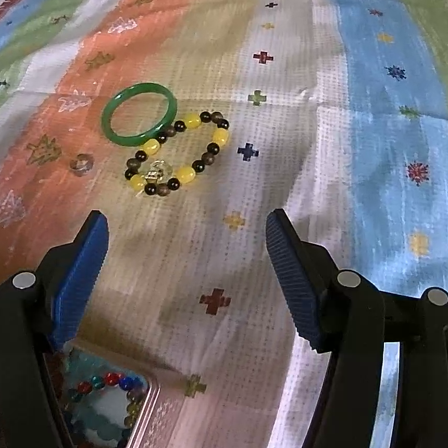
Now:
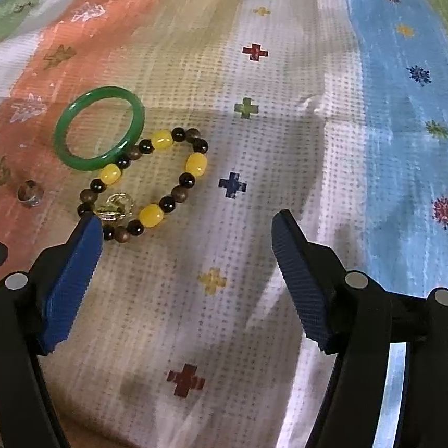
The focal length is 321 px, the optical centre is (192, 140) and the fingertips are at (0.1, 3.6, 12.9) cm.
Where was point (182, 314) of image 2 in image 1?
[211, 248]
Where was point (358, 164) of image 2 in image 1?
[344, 137]
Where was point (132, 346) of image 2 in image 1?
[170, 276]
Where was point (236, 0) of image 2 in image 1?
[247, 17]
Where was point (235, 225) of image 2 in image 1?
[251, 180]
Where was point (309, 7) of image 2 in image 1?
[306, 21]
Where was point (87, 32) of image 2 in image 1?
[122, 42]
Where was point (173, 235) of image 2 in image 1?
[203, 188]
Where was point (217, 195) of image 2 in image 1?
[236, 159]
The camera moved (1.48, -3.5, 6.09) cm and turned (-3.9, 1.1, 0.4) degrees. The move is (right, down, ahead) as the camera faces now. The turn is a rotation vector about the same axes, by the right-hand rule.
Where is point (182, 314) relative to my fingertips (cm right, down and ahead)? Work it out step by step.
In image 1: (211, 248)
Lens distortion: too large to triangulate
Depth ≈ 15.5 cm
Right of the camera ≈ -0.5 cm
Down from the camera ≈ 9.4 cm
Offset = (right, down, depth) − fingertips = (-0.5, 9.4, 15.5) − (0.1, 3.6, 12.9) = (-0.6, 5.8, 2.6) cm
Would closing now pinch that exact spot? no
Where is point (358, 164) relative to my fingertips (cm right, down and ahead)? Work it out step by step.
In image 1: (344, 137)
Lens distortion: noticeable, but triangulation still works here
Without the rotation = (344, 137) rotated by (3.9, -1.1, -0.4) degrees = (337, 114)
Parallax in y = 114 − 164 = -50 px
Pixels from centre = 114 − 140 = -26 px
Depth = (focal length × move down − pixels from centre × move ahead) / parallax = (321 × (-3.5) − (-26) × 6.09) / (-50) = (-1123.5 − (-158.34)) / (-50) = -965.16 / (-50) = 19.3 cm
Right of the camera ≈ 11.1 cm
Down from the camera ≈ 1.6 cm
Offset = (right, down, depth) − fingertips = (11.1, 1.6, 19.3) − (0.1, 3.6, 12.9) = (11.0, -2.0, 6.4) cm
Would closing now pinch that exact spot? no
